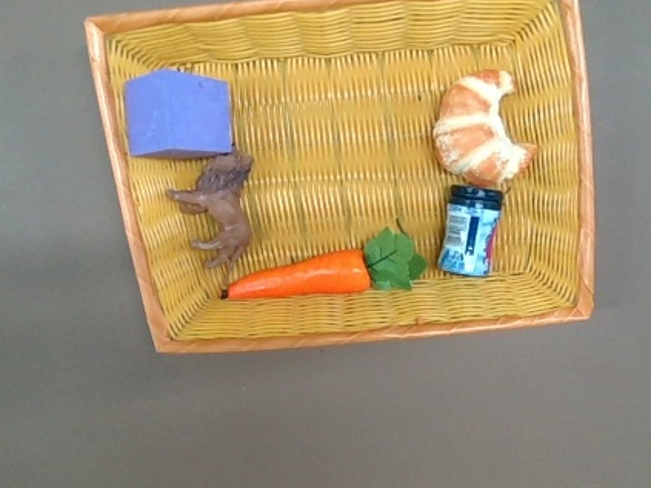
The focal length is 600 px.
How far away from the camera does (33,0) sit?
563 mm

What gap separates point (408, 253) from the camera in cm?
51.9

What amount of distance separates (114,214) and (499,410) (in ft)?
1.377

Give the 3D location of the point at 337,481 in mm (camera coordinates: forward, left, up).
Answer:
(592, -13, -243)

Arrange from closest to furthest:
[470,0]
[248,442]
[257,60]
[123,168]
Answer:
1. [470,0]
2. [123,168]
3. [257,60]
4. [248,442]

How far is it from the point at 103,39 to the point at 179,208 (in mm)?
151

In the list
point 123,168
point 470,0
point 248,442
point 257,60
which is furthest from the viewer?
point 248,442

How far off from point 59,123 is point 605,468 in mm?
632

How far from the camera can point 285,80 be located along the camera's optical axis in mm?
554

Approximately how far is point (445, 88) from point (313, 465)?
1.274 ft

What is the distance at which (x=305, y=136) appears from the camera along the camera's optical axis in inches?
22.08

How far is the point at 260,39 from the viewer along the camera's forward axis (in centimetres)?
52.4

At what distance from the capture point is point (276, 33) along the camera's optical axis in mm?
515

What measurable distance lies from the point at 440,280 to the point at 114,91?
12.91 inches

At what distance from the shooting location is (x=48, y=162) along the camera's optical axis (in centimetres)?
57.9

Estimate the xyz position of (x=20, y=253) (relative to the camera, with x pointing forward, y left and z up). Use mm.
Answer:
(590, 291, -10)

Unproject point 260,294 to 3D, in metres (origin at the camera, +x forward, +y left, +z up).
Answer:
(0.564, 0.060, -0.048)

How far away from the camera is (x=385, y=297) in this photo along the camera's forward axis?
0.555 meters

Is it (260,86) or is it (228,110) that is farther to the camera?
(260,86)

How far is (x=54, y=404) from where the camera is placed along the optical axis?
1.977ft

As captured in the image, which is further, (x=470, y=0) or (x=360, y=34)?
(x=360, y=34)

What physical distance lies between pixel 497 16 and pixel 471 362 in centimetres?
31.3

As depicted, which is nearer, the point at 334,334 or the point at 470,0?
the point at 470,0
